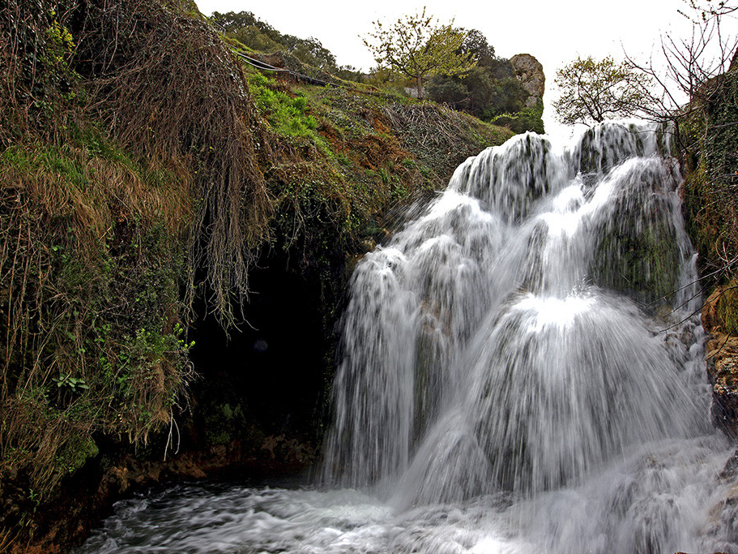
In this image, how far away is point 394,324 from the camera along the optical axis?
6444mm

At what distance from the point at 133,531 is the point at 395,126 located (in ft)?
33.9

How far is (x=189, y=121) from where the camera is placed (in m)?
5.40

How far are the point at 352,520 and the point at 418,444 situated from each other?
1.23 meters

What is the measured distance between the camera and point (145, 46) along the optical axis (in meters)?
5.30

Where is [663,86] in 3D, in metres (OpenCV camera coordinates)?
(3.25, -2.10, 5.04)

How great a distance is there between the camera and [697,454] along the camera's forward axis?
3937 millimetres

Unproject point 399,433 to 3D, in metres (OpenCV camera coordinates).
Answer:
(0.40, 2.02, 5.89)

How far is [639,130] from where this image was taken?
759 centimetres

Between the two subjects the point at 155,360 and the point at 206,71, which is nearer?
the point at 155,360

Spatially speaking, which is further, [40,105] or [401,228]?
[401,228]

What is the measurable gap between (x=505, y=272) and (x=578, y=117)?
557 inches

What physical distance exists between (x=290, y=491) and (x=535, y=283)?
165 inches

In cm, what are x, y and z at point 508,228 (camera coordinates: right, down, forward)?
(226, -79, 741)

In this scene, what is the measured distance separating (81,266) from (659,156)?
7522 mm

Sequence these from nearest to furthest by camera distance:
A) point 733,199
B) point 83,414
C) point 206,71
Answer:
point 83,414 < point 733,199 < point 206,71

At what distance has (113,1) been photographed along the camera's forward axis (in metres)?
5.23

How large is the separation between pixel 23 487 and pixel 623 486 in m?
4.89

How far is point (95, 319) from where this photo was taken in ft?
12.8

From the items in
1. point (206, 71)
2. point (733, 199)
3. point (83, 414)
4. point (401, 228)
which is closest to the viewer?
point (83, 414)

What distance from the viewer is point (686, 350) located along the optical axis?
4709 millimetres

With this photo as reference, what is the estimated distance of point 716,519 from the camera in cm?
331

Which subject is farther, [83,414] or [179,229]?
[179,229]
